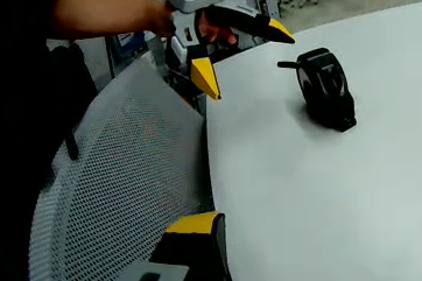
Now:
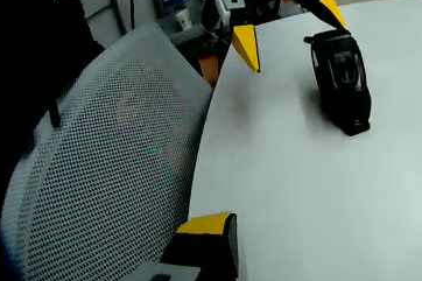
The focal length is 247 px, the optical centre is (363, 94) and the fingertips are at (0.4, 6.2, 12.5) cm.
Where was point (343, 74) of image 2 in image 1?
[331, 82]
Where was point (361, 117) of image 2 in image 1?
[349, 115]
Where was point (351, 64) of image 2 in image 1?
[336, 73]
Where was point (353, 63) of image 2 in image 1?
[338, 72]
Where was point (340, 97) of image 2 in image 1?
[329, 101]
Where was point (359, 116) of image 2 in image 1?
[347, 114]
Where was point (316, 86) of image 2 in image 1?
[301, 100]
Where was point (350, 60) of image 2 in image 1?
[335, 70]
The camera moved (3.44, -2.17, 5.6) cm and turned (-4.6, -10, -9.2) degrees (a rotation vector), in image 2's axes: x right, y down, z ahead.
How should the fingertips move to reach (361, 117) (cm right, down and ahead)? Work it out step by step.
Match in image 1: (349, 115)
Lens distortion: small
Corrected for the turn = (349, 115) rotated by (4.6, 10, 9.2) degrees = (390, 96)
Parallax in x = 390 - 361 = 29 px
Pixels from centre = 390 - 363 = 27 px
Depth = (focal length * move right - pixels from centre * move ahead) / parallax = (247 * 3.44 - 27 * 5.6) / 29 = (849.68 - 151.2) / 29 = 698.48 / 29 = 24.1 cm
Right of the camera = (x - centre x) * depth / focal length = (361 - 363) * 24.1 / 247 = -0.2 cm
Down from the camera = (y - centre y) * depth / focal length = (117 - 94) * 24.1 / 247 = 2.2 cm
From the fingertips = (right, down, depth) - fingertips = (-0.2, 2.2, 24.1) - (0.4, 6.2, 12.5) = (-0.6, -4.0, 11.6) cm
Between the fingers? no
